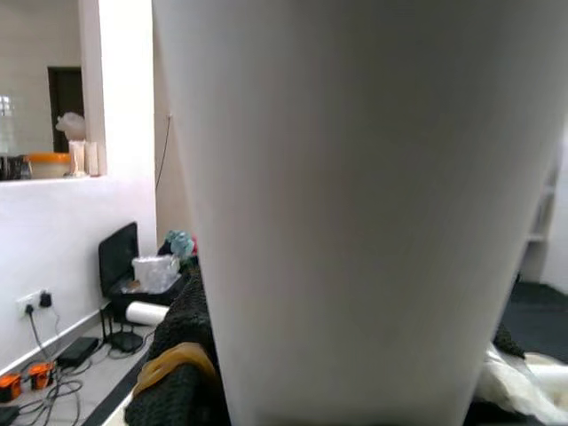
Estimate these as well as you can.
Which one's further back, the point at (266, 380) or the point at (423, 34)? the point at (266, 380)
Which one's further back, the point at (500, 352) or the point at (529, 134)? the point at (500, 352)
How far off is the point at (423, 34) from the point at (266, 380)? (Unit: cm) 5.9cm
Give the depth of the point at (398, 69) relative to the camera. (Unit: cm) 4.4cm
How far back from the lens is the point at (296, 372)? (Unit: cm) 6.2cm
